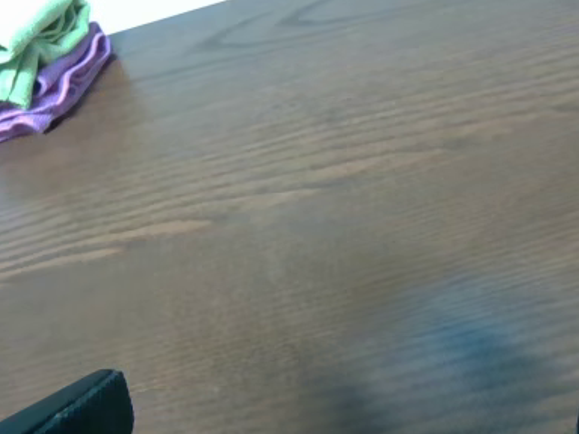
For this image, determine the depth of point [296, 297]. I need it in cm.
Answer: 26.6 cm
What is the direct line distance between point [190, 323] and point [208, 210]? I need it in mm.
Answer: 86 mm
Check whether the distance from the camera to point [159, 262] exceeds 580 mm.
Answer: No
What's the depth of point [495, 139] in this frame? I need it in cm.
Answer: 30.5 cm
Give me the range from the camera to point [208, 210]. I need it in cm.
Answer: 33.4 cm
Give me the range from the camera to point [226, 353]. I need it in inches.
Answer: 10.1 in
